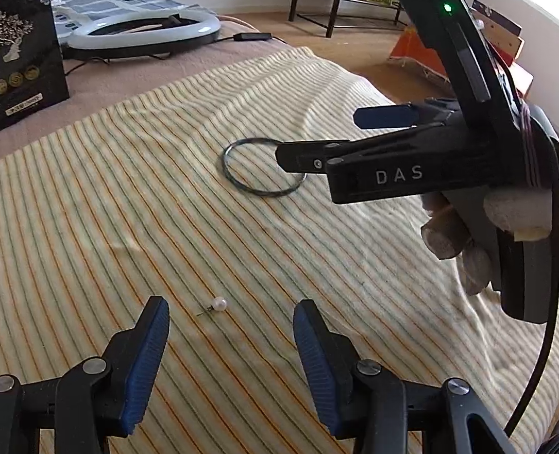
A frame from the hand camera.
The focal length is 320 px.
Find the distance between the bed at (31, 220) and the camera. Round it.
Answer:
0.18 m.
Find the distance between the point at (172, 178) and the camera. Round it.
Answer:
0.23 m.
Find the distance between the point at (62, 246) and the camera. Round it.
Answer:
0.18 m.
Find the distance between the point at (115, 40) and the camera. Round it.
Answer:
0.33 m.
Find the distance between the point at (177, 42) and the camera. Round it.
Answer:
0.36 m.
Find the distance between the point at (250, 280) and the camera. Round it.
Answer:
0.19 m.
